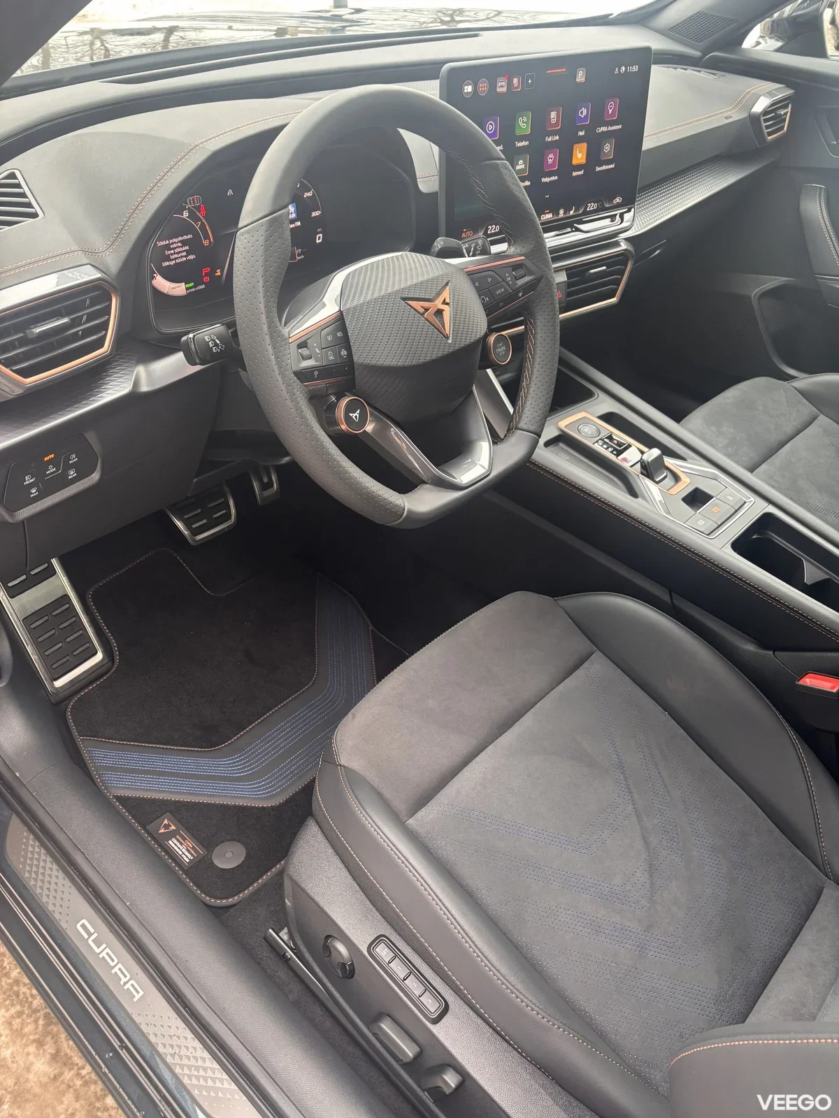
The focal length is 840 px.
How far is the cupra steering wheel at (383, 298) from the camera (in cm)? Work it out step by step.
Edges: (394, 86), (394, 526)
Physical size ≈ 39.4 cm
Size in the image = 526 − 86 = 440 px
Depth = focal length × physical size / size in the image = 840 × 39.4 / 440 = 75.2 cm
